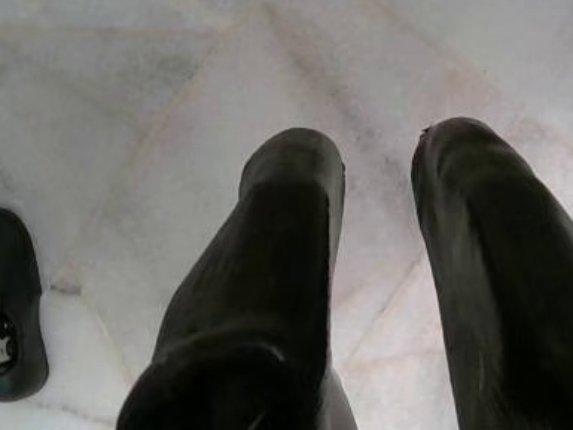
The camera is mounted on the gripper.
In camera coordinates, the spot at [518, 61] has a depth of 615 mm.
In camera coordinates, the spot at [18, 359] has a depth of 619 mm.
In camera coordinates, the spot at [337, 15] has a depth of 619 mm.
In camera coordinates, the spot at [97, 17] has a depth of 632 mm.
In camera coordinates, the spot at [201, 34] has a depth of 627 mm.
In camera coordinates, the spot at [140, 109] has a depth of 634 mm.
